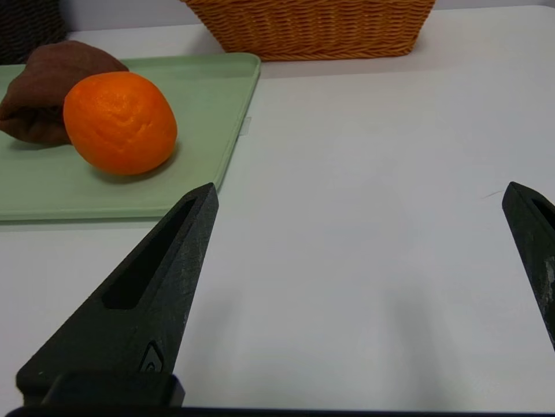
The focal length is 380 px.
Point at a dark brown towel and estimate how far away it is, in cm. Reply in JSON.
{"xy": [62, 62], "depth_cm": 33.3}
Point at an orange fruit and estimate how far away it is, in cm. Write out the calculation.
Pixel: (119, 117)
Endpoints: (74, 146), (166, 100)
Apparent size = √((166 − 74)² + (146 − 100)²) = 103 px
Physical size ≈ 7.1 cm
Depth = focal length × physical size ÷ apparent size = 380 × 7.1 ÷ 103 = 26.2 cm
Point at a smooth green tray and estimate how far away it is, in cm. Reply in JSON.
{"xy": [21, 181], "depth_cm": 30.4}
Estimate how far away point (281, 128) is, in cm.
34.2
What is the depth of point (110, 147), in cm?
26.1
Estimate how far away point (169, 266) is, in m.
0.083
